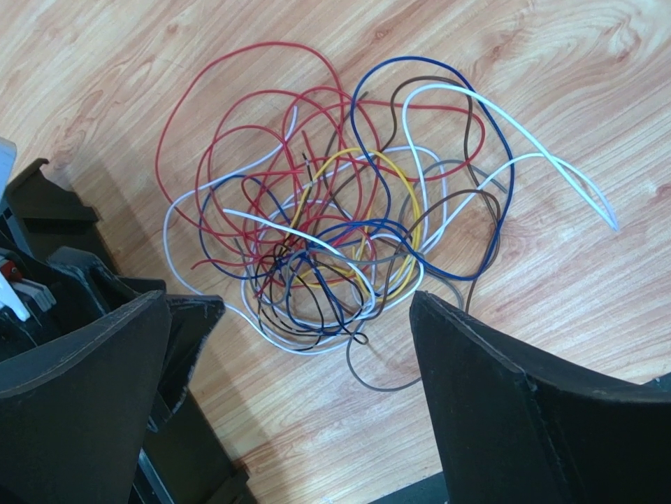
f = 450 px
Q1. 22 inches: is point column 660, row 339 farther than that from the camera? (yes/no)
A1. no

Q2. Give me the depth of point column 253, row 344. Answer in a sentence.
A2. By my estimate, point column 253, row 344 is 13.0 inches from the camera.

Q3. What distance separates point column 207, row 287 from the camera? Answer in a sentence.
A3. The depth of point column 207, row 287 is 13.3 inches.

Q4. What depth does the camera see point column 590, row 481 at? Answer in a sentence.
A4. The image puts point column 590, row 481 at a depth of 2.6 inches.

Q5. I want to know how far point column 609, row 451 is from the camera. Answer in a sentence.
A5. In camera coordinates, point column 609, row 451 has a depth of 2.4 inches.

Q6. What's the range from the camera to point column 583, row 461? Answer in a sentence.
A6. The camera sees point column 583, row 461 at a depth of 2.6 inches.

